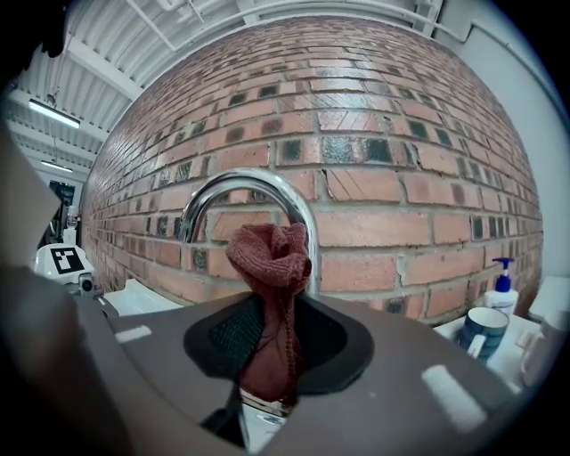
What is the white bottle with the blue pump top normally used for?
Dispensing liquid, such as soap

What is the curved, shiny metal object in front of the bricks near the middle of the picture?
It is a chrome tap with a curved spout.

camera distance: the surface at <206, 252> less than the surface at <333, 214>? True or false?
False.

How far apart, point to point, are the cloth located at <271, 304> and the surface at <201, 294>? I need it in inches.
~8.1 in.

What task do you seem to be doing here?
You seem to be handling a dark red cloth by a tap.

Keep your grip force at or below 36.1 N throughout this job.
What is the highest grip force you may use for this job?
36.1 N

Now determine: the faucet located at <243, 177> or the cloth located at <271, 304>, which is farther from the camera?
The faucet.

